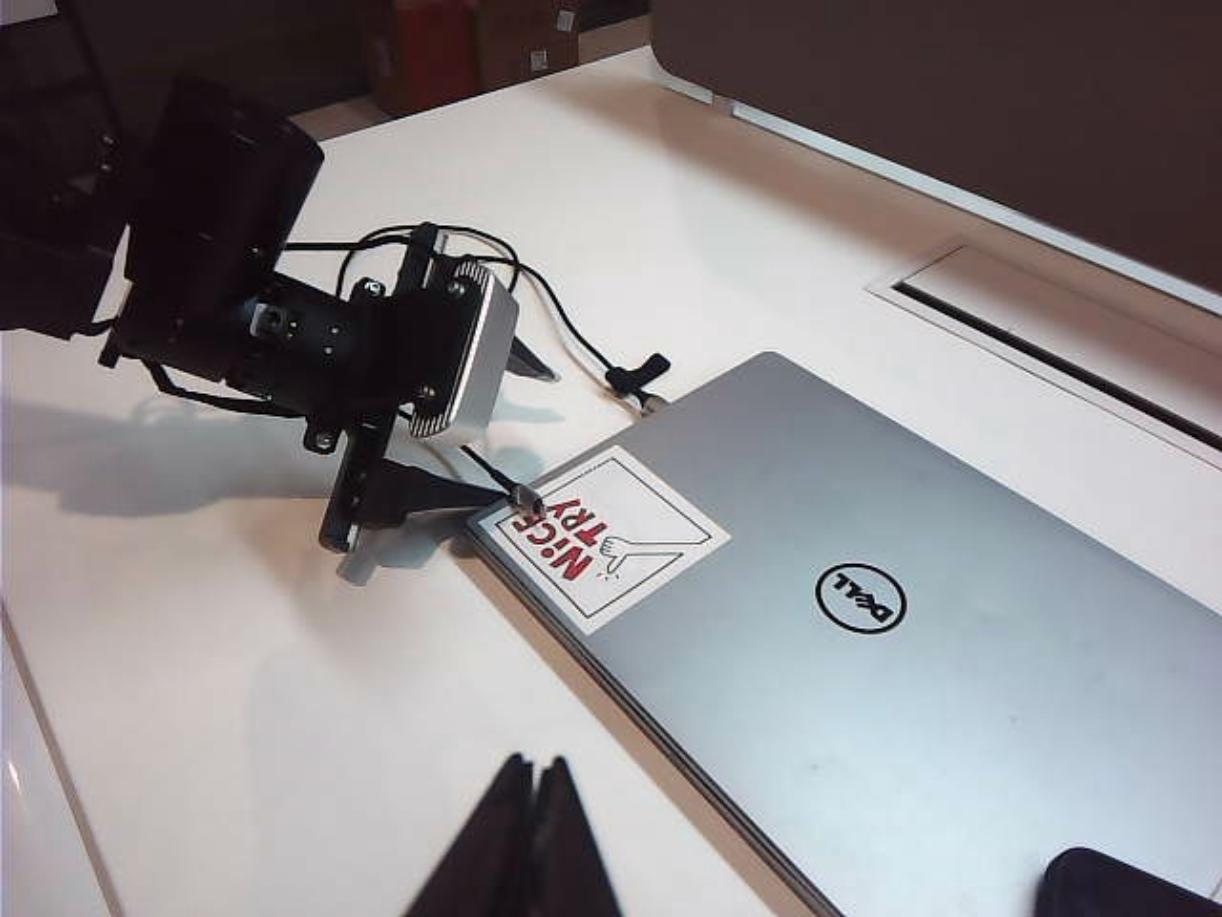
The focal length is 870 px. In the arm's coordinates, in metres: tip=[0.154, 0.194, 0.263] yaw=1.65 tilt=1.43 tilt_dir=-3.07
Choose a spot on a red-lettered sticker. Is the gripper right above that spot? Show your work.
Red-lettered sticker: at (617, 533)
Spot straight below the gripper: below the picture
Offset right in the picture ≈ 0.008 m
Offset up in the picture ≈ 0.256 m
Picture right, in the arm's axes = (cos(yaw), sin(yaw)) = (cos(1.65), sin(1.65)) = (-0.079, 0.997)
Picture up, in the arm's axes = (-sin(yaw), cos(yaw)) = (-0.997, -0.079)
Move = offset right · picture right + offset up · picture up = 0.008 · (-0.079, 0.997) + 0.256 · (-0.997, -0.079) = (-0.256, -0.012) m
Target = tip + move = (0.154, 0.194) + (-0.256, -0.012) = (-0.102, 0.182) m
Length of the move = √((-0.256)² + (-0.012)²) = 0.256 m
Lined up (within 0.02 m)? 0.256 ≥ 0.02, so no
